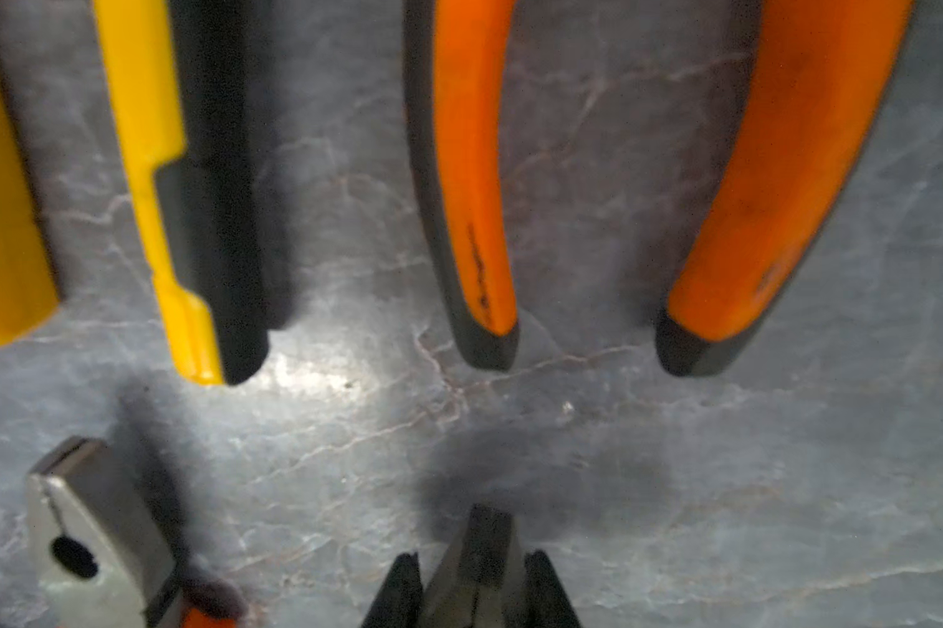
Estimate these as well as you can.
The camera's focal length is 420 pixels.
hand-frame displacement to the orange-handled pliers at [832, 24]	right 41 mm, up 97 mm, back 6 mm
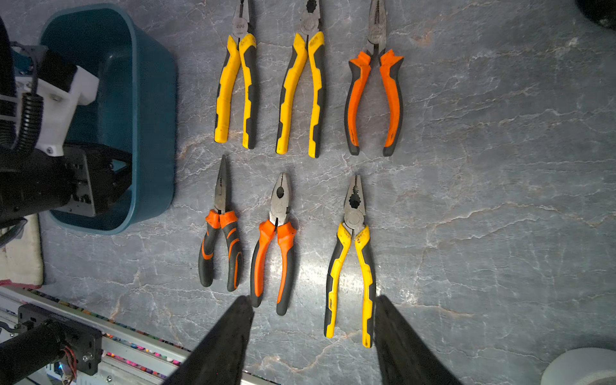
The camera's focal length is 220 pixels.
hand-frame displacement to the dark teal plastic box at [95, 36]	left 287 mm, up 126 mm, forward 272 mm
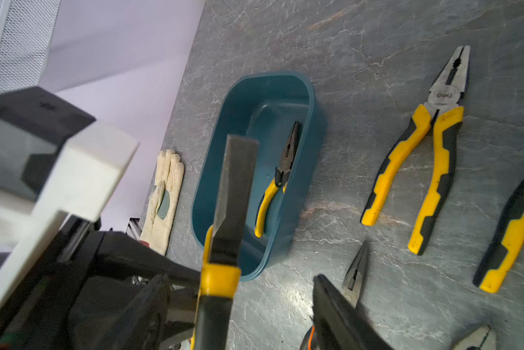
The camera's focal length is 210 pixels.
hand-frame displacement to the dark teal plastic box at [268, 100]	right 47 mm, up 27 mm, forward 285 mm
